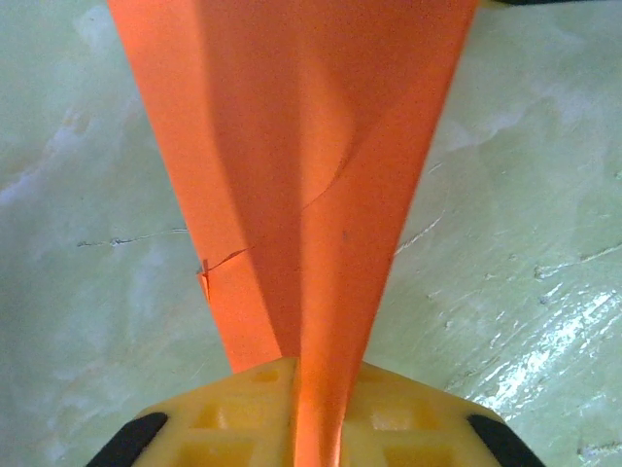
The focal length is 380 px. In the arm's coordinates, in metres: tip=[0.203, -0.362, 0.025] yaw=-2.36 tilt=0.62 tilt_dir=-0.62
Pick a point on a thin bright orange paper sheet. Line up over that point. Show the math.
Thin bright orange paper sheet: pixel (294, 111)
Spot straight below the gripper: (319, 345)
Offset right in the image: about -0.007 m
Offset up in the image: about 0.065 m
Image right, in the arm's axes = (cos(yaw), sin(yaw)) = (cos(-2.36), sin(-2.36)) = (-0.710, -0.704)
Image up, in the arm's axes = (-sin(yaw), cos(yaw)) = (0.704, -0.710)
Move = offset right * image right + offset up * image up = -0.007 * (-0.710, -0.704) + 0.065 * (0.704, -0.710) = (0.051, -0.041) m
Goal = tip + move = (0.203, -0.362) + (0.051, -0.041) = (0.254, -0.403) m
Length of the move = sqrt(0.051^2 + (-0.041)^2) = 0.065 m
Lined up before moving (within 0.02 m)? 0.065 >= 0.02, so no
